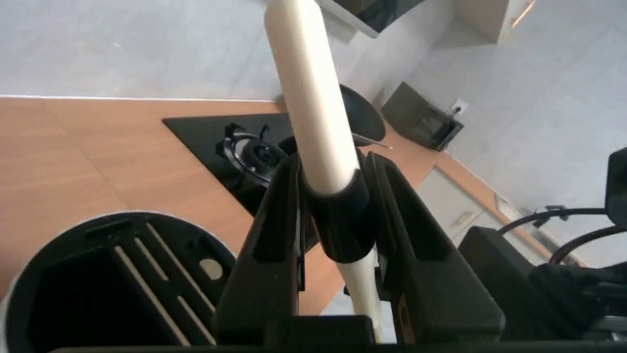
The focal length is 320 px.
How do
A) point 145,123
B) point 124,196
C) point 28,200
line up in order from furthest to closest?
point 145,123 > point 124,196 > point 28,200

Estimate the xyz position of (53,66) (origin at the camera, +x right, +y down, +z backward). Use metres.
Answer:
(-0.392, -0.174, -0.481)

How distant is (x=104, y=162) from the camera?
18.08 inches

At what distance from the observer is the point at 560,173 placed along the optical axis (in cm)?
145.8

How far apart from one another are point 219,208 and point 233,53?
425 millimetres

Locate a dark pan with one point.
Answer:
(358, 112)

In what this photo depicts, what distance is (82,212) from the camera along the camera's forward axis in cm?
38.6

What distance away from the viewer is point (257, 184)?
645 mm

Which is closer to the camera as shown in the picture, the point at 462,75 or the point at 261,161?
the point at 261,161

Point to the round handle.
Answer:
(309, 108)

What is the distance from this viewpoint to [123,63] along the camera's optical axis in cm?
56.7

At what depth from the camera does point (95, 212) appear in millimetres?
396

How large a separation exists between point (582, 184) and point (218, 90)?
5.274 ft

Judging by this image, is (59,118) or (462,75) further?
(462,75)

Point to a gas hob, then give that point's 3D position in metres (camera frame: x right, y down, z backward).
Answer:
(245,147), at (-0.133, -0.067, -0.648)

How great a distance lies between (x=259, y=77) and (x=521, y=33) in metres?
1.270

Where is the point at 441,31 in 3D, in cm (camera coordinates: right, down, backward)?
(64.2, -73.5, -156.2)

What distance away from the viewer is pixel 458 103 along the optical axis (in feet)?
5.244

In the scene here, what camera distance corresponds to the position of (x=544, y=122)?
4.765 ft

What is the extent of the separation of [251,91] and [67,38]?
1.637 feet
